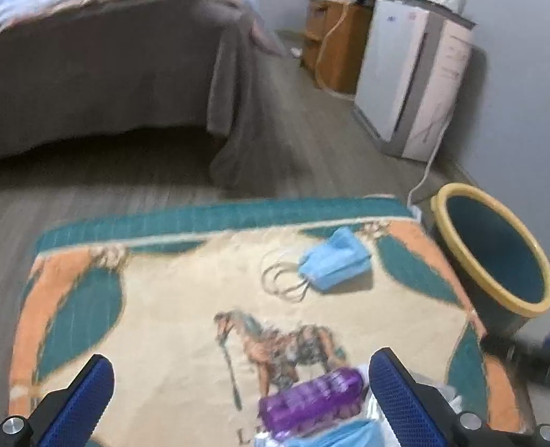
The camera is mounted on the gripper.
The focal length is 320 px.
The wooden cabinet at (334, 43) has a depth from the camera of 142.2 centimeters.
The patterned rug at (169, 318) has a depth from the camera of 28.4 centimeters.
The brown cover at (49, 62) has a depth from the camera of 58.5 centimeters.
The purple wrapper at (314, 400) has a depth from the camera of 22.1 centimeters.
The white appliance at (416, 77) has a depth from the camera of 92.9 centimeters.
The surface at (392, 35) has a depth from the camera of 97.0 centimeters.
